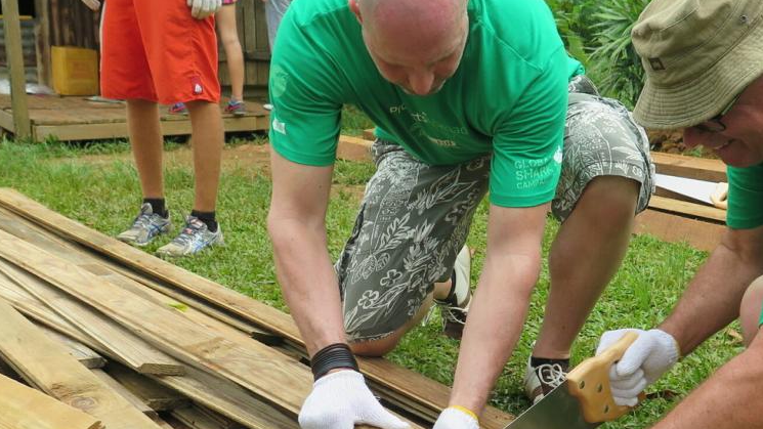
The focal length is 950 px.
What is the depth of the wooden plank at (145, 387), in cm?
311.7
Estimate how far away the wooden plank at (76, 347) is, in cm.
323.8
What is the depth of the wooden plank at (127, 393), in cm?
302.9
